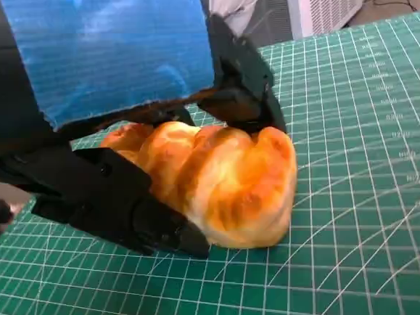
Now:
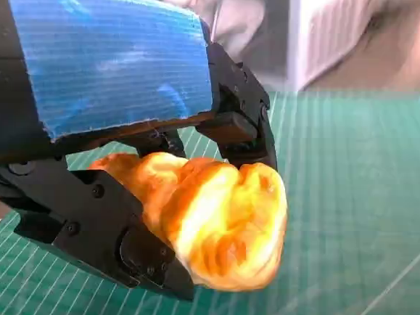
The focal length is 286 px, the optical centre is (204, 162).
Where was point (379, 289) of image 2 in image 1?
[412, 198]
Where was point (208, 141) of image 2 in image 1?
hidden
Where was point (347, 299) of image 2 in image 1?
[375, 215]
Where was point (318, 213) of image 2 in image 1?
[331, 139]
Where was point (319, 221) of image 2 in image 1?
[334, 146]
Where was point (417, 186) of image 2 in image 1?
out of view
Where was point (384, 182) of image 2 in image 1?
[402, 94]
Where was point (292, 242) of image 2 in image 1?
[307, 173]
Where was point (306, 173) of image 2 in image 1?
[314, 106]
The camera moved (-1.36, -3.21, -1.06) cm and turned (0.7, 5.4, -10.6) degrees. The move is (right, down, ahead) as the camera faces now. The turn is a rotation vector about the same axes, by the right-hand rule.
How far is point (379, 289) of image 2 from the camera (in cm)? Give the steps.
In image 1: (412, 198)
Lens distortion: small
With the camera's turn undone = (412, 198) rotated by (-0.7, -5.4, 10.6) degrees = (364, 232)
Parallax in y = 232 - 289 = -57 px
Pixels from centre = 232 - 162 = 70 px
Depth = (focal length × move down - pixels from centre × move ahead) / parallax = (286 × (-3.21) - 70 × (-1.06)) / (-57) = (-918.06 - (-74.2)) / (-57) = -843.86 / (-57) = 14.8 cm
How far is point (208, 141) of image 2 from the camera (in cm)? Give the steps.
In image 1: hidden, so can't triangulate
Depth by eye ≈ 25.7 cm
